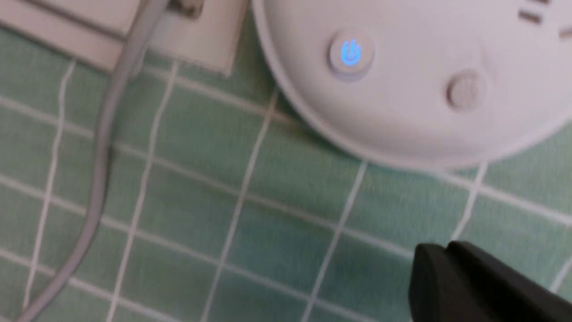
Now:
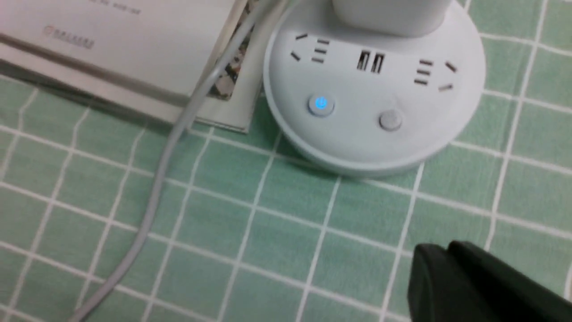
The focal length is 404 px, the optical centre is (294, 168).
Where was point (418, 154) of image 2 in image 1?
[503, 149]
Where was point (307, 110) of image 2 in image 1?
[326, 64]
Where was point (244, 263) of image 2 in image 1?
[230, 265]
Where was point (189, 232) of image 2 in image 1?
[155, 221]
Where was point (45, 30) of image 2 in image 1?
out of view
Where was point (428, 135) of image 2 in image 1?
[524, 121]
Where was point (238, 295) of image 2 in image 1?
[223, 302]
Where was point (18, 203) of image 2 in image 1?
out of view
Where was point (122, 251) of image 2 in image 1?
[69, 236]
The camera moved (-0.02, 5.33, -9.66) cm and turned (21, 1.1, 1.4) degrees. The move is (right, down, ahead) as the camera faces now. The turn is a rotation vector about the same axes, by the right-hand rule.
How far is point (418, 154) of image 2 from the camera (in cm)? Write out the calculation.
Same point in image 1: (503, 149)
Lens distortion: small
Corrected for the turn = (503, 149) rotated by (-21, -1.1, -1.4) degrees = (505, 296)
Shift in y = 296 − 154 = 142 px
Pixels from centre = 296 − 168 = 128 px
Depth = (focal length × move down − pixels from centre × move ahead) / shift = (404 × 5.33 − 128 × (-9.66)) / 142 = (2153.32 − (-1236.48)) / 142 = 3389.8 / 142 = 23.9 cm
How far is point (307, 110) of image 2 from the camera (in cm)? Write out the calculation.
Same point in image 1: (326, 64)
Lens distortion: small
Corrected for the turn = (326, 64) rotated by (-21, -1.1, -1.4) degrees = (317, 214)
Shift in y = 214 − 110 = 104 px
Pixels from centre = 214 − 168 = 46 px
Depth = (focal length × move down − pixels from centre × move ahead) / shift = (404 × 5.33 − 46 × (-9.66)) / 104 = (2153.32 − (-444.36)) / 104 = 2597.68 / 104 = 25.0 cm
